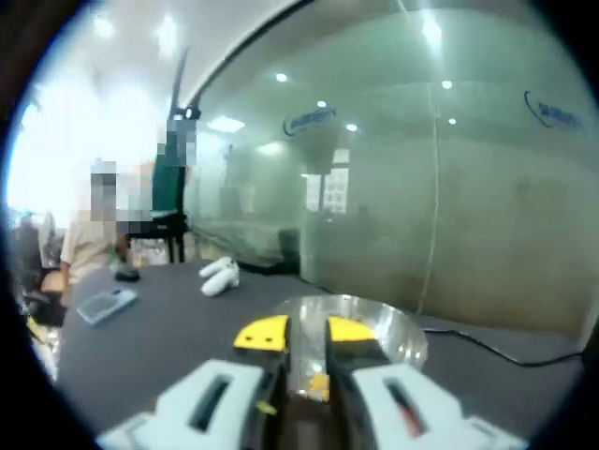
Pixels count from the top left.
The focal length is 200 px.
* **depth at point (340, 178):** 22 inches
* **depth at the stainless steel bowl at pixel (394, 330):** 8 inches
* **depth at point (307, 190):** 25 inches
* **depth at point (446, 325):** 12 inches
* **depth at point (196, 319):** 12 inches
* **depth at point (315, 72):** 23 inches
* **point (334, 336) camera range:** 3 inches
